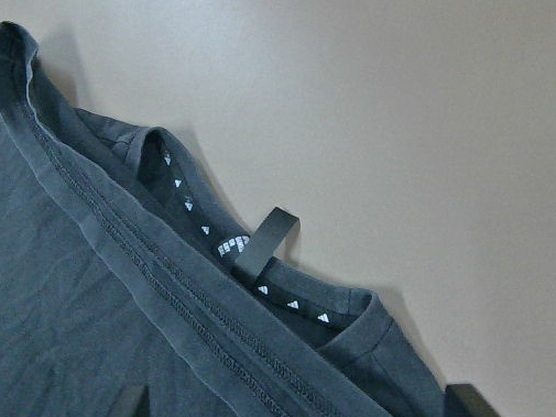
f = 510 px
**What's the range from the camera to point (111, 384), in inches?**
Around 12.2 inches.

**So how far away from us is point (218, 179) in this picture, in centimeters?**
33.9 centimeters, roughly.

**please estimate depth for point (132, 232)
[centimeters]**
Its depth is about 32.6 centimeters.

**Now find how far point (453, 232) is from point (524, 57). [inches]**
Estimated: 4.2 inches.

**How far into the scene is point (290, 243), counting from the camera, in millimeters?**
Point (290, 243) sits about 301 millimeters away.

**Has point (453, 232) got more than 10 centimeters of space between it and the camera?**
Yes.

